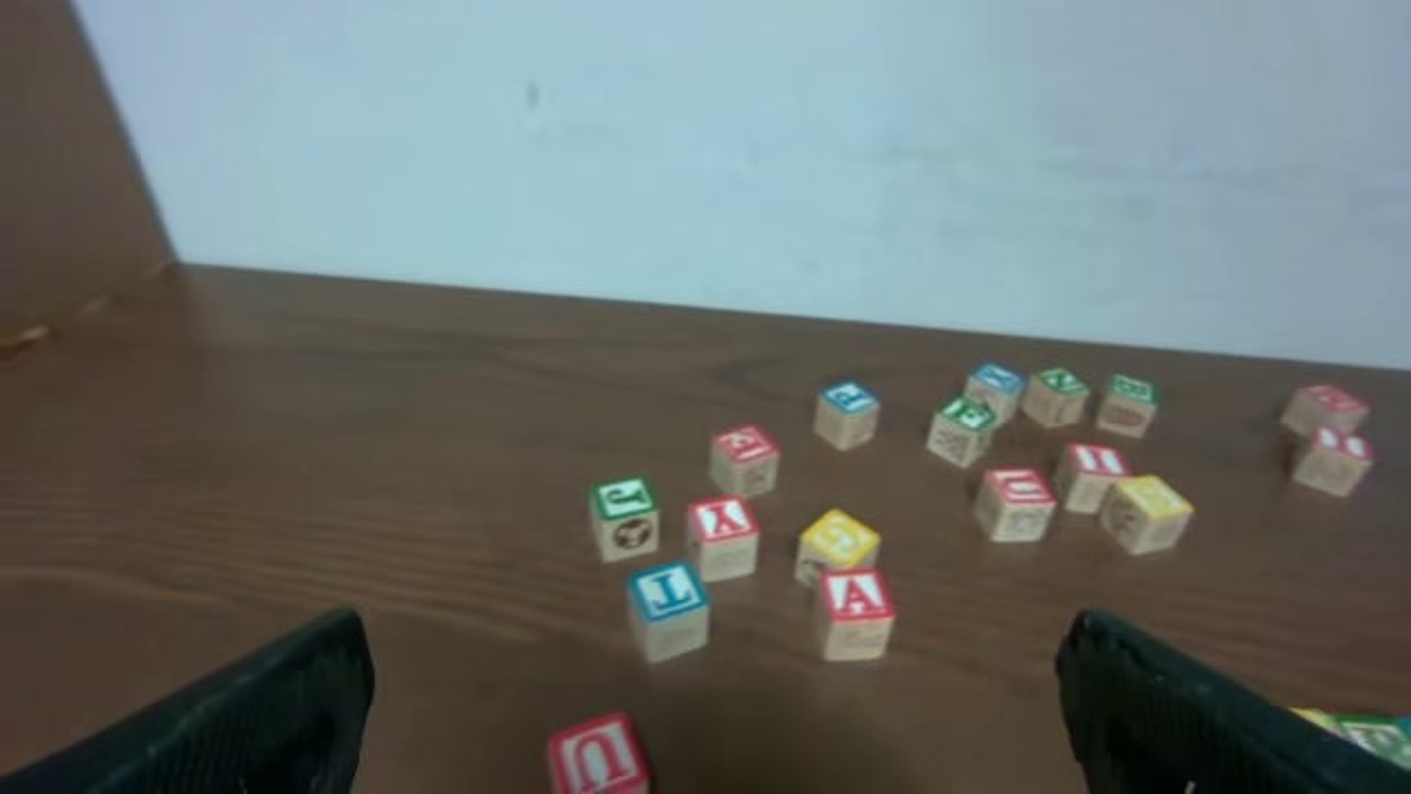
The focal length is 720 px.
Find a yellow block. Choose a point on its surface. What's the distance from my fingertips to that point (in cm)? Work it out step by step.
Where the fingertips would meet: at (703, 651), depth ≈ 9.5 cm
Yellow block: at (841, 537), depth ≈ 36.6 cm
Ahead = object depth - fingertip depth = 36.6 - 9.5 = 27.1 cm
Right of the fingertips ≈ 6.8 cm
Down from the fingertips ≈ 3.8 cm
Total distance = sqrt(ahead^2 + right^2 + down^2) = sqrt(27.1^2 + 6.8^2 + 3.8^2) = 28.2 cm
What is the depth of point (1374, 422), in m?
0.533
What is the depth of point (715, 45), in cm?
51.3
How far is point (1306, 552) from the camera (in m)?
0.414
